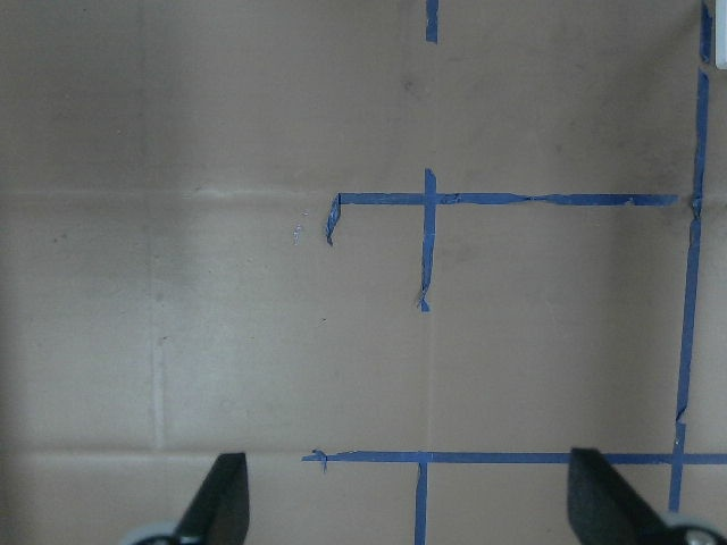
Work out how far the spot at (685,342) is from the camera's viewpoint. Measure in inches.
19.1 inches

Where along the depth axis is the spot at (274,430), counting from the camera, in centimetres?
49.6 centimetres

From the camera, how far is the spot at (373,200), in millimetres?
473 millimetres

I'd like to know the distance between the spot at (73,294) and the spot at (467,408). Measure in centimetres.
37.8 centimetres

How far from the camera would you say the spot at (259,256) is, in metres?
0.479 metres

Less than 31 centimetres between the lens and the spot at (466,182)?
No

